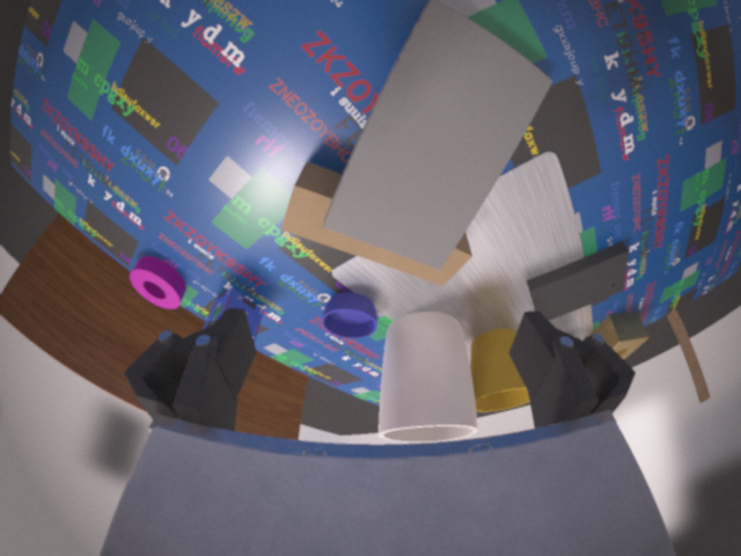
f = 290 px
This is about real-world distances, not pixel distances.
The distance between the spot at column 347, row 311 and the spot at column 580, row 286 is 23.0 cm.
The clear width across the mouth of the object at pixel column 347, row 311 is 5.0 cm.
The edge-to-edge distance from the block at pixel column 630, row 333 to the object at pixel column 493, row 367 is 11.6 cm.
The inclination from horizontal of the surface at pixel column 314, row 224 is 0 deg.
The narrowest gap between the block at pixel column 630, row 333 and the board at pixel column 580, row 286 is 7.1 cm.
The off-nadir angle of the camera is 49 deg.
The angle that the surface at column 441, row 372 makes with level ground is 88 deg.
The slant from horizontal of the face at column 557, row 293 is 0 deg.
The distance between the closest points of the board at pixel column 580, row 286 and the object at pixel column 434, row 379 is 8.0 cm.
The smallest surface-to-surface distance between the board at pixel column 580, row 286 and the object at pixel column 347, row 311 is 14.5 cm.
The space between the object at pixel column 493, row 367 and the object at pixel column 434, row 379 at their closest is 0.6 cm.
